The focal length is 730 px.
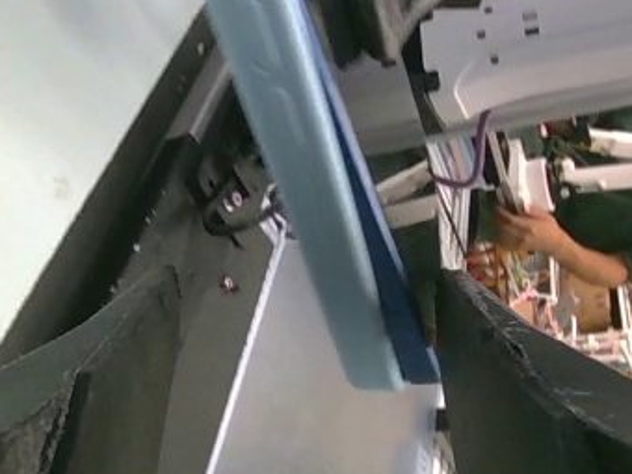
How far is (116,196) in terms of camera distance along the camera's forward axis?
15.76 inches

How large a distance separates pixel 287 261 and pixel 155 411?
43.7 cm

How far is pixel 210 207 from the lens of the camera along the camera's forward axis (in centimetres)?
46.0

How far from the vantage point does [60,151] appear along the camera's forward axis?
36.3cm

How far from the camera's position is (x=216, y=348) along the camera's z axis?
0.457 metres

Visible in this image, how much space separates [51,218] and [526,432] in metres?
0.307

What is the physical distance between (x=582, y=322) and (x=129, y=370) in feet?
14.672

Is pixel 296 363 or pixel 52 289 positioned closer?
pixel 52 289

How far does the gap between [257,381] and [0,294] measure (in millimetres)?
220

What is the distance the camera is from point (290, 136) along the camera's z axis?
0.127m

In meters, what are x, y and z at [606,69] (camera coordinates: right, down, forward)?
(0.167, -0.096, 0.413)

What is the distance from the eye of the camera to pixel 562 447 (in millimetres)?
75

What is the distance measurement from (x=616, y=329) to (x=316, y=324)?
4078 mm

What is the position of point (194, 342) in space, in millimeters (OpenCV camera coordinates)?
(-73, 63, 437)

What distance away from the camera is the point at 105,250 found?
1.266 feet

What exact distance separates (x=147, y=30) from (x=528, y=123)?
252mm

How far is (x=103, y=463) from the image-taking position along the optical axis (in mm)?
97

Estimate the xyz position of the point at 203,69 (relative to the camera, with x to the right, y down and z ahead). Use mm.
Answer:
(-78, -116, 498)

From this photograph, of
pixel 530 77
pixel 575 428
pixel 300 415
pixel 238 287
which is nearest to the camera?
pixel 575 428

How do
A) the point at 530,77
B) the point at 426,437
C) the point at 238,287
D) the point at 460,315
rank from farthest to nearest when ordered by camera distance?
the point at 426,437, the point at 238,287, the point at 530,77, the point at 460,315

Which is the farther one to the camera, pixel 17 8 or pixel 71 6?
pixel 71 6

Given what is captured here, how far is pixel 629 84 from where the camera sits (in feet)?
1.398

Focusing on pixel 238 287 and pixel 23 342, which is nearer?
pixel 23 342
